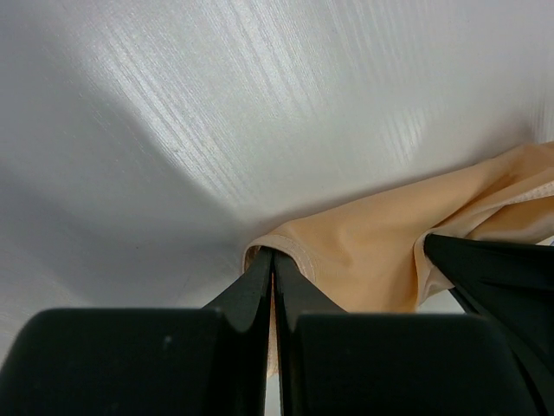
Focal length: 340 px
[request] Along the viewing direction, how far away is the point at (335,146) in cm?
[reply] 15 centimetres
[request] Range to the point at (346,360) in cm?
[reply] 3 centimetres
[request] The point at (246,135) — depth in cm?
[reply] 13 centimetres
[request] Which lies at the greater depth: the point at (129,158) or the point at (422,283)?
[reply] the point at (422,283)
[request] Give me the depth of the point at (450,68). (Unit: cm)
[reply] 17 centimetres
